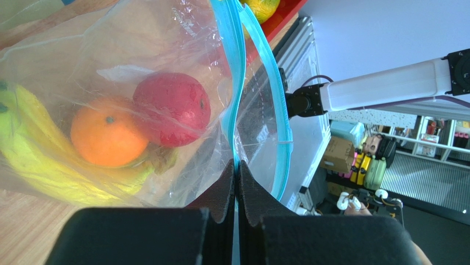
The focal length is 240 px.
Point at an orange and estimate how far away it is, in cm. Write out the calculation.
Pixel: (110, 142)
Edges: (75, 147), (133, 122)
Span in pixels = √((133 - 75)² + (147 - 122)²) = 63 px
True span ≈ 6.0 cm
Distance = focal length · true span / span in pixels = 240 · 6.0 / 63 = 22.9 cm
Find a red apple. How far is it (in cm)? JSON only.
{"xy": [160, 98], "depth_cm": 25.9}
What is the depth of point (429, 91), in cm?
36.8
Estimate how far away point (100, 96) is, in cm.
25.4
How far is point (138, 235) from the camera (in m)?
0.03
